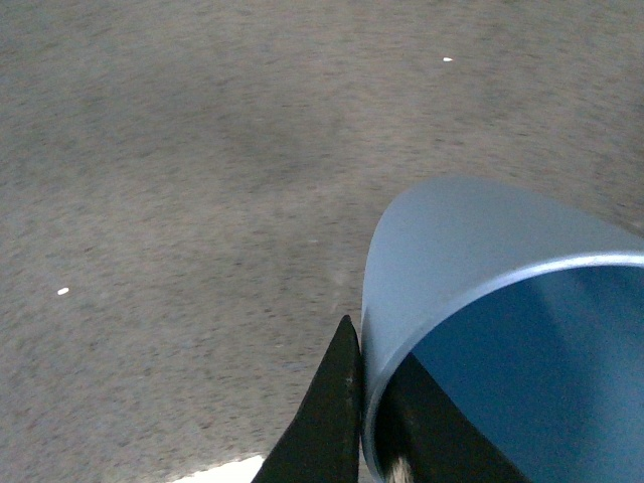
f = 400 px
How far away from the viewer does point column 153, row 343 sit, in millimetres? approximately 291 mm
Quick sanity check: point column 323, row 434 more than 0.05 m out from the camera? yes
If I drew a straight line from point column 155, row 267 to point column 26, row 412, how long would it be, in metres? approximately 0.140 m
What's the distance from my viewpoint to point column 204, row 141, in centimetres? approximately 29.2 cm
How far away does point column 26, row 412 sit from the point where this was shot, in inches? approximately 11.3 in
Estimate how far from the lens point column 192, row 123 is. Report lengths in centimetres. approximately 29.2 cm
